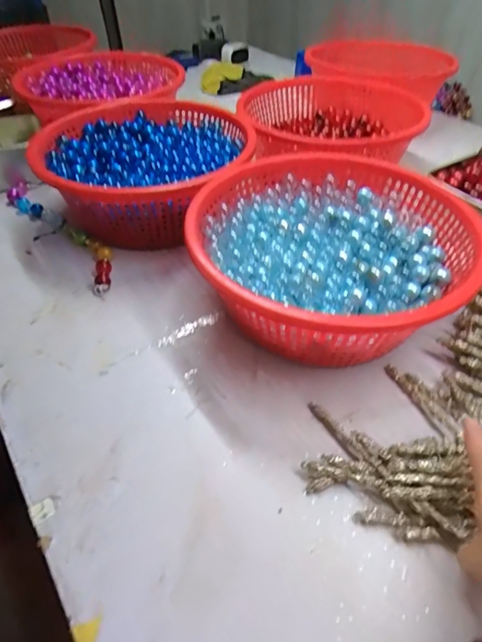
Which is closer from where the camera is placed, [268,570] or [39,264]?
[268,570]

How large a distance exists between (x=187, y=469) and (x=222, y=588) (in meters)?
0.115

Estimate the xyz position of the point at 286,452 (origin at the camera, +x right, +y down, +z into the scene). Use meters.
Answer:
(0.049, 0.143, 0.444)

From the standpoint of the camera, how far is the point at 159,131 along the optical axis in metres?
0.787

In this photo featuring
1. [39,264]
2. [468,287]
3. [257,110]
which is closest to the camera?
[468,287]

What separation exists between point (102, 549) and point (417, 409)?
36.3 cm

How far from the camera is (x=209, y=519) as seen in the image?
398mm

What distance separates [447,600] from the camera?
347 millimetres

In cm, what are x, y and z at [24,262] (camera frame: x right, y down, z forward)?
(-35.0, -9.5, 67.2)

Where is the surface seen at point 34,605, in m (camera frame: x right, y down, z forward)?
(-0.475, 0.656, 0.949)

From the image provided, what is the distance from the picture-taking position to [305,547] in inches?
14.82

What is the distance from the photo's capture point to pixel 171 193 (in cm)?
59.8

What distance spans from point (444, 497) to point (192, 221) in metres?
0.406

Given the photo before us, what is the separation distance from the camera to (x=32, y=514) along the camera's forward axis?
1.328 ft

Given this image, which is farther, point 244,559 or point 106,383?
point 106,383

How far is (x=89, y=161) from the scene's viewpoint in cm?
74.5

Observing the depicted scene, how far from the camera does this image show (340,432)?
0.451 m

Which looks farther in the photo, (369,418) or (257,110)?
(257,110)

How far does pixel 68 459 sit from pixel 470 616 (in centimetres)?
40.3

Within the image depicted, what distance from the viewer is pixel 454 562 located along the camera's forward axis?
370mm

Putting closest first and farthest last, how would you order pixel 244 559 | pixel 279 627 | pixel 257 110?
pixel 279 627 < pixel 244 559 < pixel 257 110

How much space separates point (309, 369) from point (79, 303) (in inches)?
13.64

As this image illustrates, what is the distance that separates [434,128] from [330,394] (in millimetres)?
801
